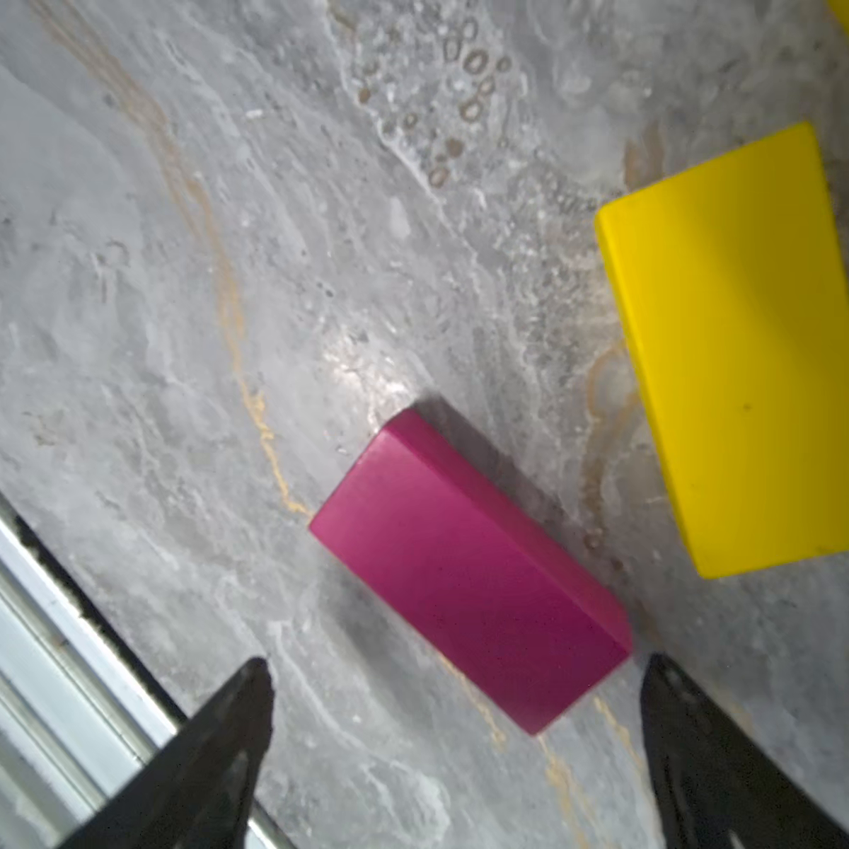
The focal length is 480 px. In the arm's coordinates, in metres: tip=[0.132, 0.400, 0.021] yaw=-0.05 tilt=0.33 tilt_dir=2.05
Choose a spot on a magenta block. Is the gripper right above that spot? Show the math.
Magenta block: at (472, 570)
Where the gripper would land: (466, 684)
Offset right in the picture: about 0.001 m
Offset up in the picture: about 0.023 m
Picture right, in the arm's axes = (cos(yaw), sin(yaw)) = (cos(-0.05), sin(-0.05)) = (0.999, -0.050)
Picture up, in the arm's axes = (-sin(yaw), cos(yaw)) = (0.050, 0.999)
Move = offset right * picture right + offset up * picture up = 0.001 * (0.999, -0.050) + 0.023 * (0.050, 0.999) = (0.002, 0.023) m
New position = tip + move = (0.132, 0.400) + (0.002, 0.023) = (0.134, 0.423) m
Distance to move = sqrt(0.002^2 + 0.023^2) = 0.023 m
Lined up (within 0.02 m)? 0.023 >= 0.02, so no
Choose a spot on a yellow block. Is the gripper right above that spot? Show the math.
Yellow block: at (743, 352)
Where the gripper would land: (466, 684)
Offset right in the picture: about 0.044 m
Offset up in the picture: about 0.063 m
Picture right, in the arm's axes = (cos(yaw), sin(yaw)) = (cos(-0.05), sin(-0.05)) = (0.999, -0.050)
Picture up, in the arm's axes = (-sin(yaw), cos(yaw)) = (0.050, 0.999)
Move = offset right * picture right + offset up * picture up = 0.044 * (0.999, -0.050) + 0.063 * (0.050, 0.999) = (0.047, 0.061) m
New position = tip + move = (0.132, 0.400) + (0.047, 0.061) = (0.179, 0.461) m
Distance to move = sqrt(0.047^2 + 0.061^2) = 0.077 m
Lined up (within 0.02 m)? 0.077 >= 0.02, so no
